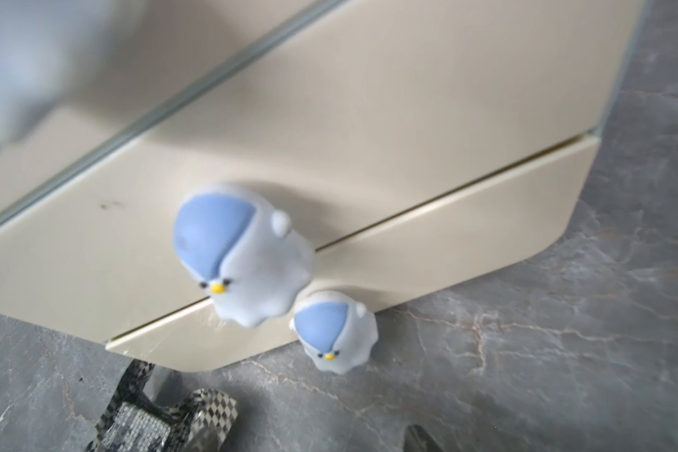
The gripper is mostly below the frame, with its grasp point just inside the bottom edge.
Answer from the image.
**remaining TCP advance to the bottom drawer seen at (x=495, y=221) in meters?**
roughly 0.03 metres

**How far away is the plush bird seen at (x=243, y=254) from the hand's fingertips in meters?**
roughly 0.06 metres

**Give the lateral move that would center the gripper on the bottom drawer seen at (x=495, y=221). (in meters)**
right by 0.06 metres

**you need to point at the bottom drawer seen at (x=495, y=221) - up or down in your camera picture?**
up

